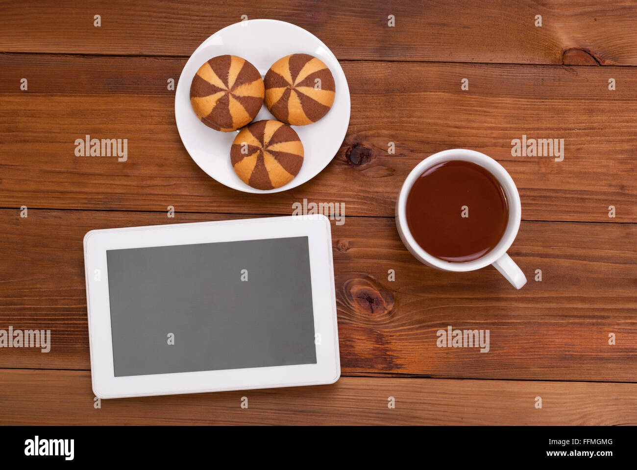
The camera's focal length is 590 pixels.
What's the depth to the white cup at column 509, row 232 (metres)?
I'd estimate 0.423 m.

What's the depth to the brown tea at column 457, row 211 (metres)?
I'd estimate 0.433 m.

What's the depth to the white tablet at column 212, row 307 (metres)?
I'd estimate 0.463 m.

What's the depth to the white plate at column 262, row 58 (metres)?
I'd estimate 0.457 m.

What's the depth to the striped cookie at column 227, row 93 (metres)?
I'd estimate 0.429 m.

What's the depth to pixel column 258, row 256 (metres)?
I'd estimate 0.462 m.

